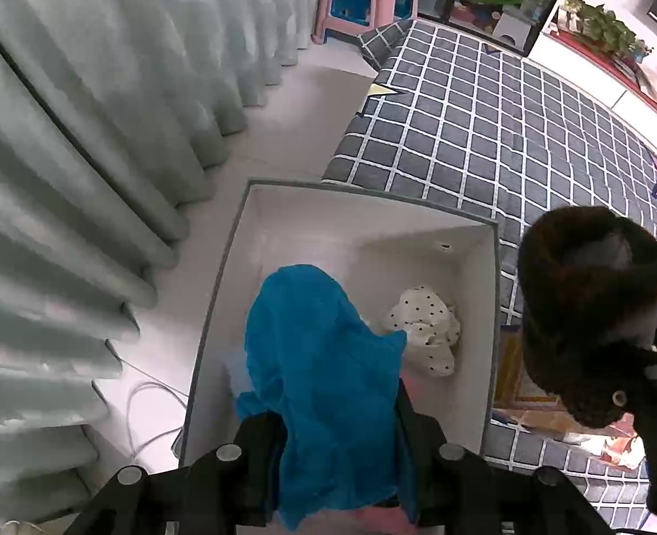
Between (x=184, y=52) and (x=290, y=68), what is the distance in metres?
0.705

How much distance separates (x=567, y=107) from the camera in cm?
44.8

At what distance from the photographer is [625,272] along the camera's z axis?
6.8cm

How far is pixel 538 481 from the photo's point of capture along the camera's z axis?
0.183ft

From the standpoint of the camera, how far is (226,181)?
1022 millimetres

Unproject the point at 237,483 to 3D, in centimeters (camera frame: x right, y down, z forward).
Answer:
(-2.2, 5.0, 6.6)

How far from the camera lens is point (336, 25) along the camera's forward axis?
3.905 feet

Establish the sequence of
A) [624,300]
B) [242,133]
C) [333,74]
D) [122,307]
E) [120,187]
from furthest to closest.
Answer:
[333,74] → [242,133] → [122,307] → [120,187] → [624,300]

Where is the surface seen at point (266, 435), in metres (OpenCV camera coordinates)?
(-0.016, 0.043, 0.078)

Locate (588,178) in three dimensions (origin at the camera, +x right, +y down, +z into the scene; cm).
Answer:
(39.9, -15.2, 39.4)

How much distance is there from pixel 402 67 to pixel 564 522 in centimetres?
55.1

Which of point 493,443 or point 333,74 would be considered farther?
point 333,74

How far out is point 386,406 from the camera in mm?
86

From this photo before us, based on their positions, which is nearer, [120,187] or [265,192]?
[265,192]

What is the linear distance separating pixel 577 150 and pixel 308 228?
465 millimetres

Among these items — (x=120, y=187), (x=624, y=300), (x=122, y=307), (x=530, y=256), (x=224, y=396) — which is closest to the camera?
(x=624, y=300)

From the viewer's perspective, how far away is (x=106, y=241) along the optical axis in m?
0.671

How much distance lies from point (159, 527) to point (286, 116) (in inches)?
48.49

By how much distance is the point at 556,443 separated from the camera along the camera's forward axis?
0.270 m

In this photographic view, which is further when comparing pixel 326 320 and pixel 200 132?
pixel 200 132

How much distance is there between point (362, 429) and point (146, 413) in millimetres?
940

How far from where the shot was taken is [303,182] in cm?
25.7

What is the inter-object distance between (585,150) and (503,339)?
1.287 feet
